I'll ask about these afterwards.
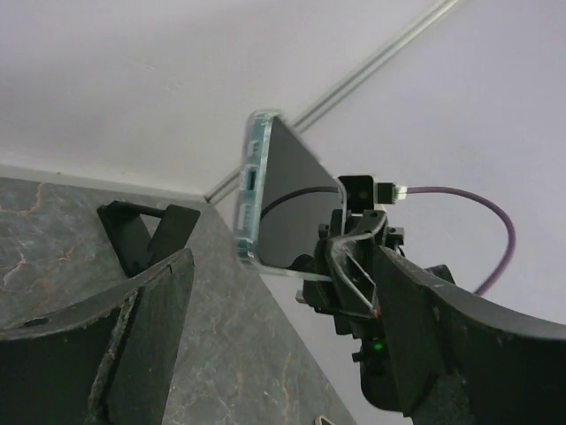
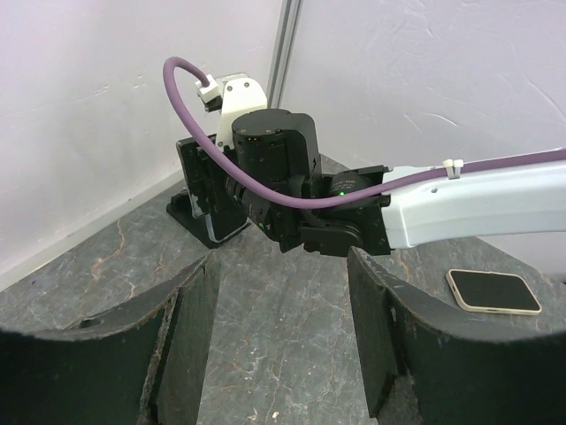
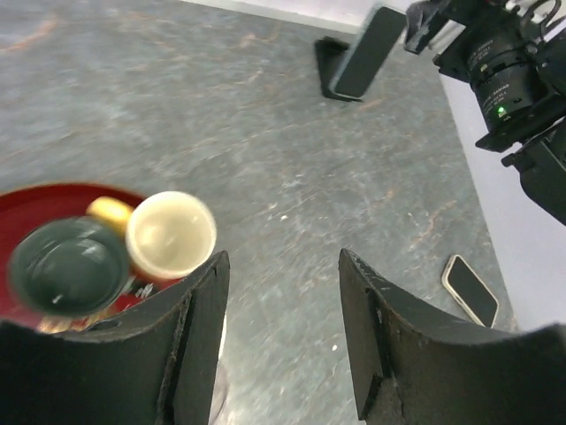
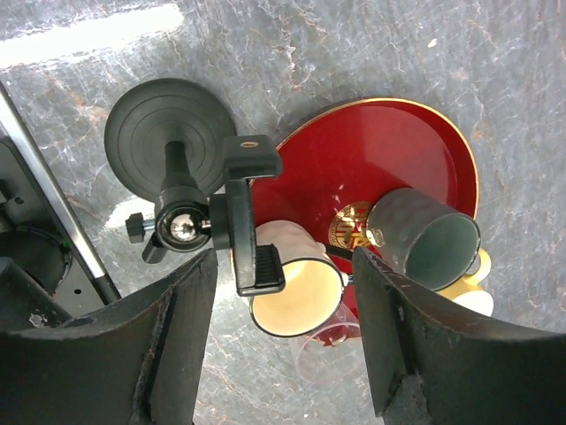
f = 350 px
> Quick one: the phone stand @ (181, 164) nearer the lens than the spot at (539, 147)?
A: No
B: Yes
B
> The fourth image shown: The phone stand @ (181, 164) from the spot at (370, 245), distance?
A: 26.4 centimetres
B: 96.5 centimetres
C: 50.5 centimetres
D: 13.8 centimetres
A
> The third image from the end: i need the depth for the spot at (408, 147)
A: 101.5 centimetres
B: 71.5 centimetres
B
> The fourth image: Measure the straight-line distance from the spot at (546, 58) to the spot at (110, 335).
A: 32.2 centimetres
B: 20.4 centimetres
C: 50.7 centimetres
C
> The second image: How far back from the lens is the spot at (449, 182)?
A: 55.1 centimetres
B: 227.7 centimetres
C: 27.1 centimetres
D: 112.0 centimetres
C
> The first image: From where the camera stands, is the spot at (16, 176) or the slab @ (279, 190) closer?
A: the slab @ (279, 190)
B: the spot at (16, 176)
A
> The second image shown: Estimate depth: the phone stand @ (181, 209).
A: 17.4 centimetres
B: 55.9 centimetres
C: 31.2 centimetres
B
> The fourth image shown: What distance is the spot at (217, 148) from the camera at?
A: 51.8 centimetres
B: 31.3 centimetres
B
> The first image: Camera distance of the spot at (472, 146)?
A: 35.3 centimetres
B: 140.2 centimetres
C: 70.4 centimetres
C
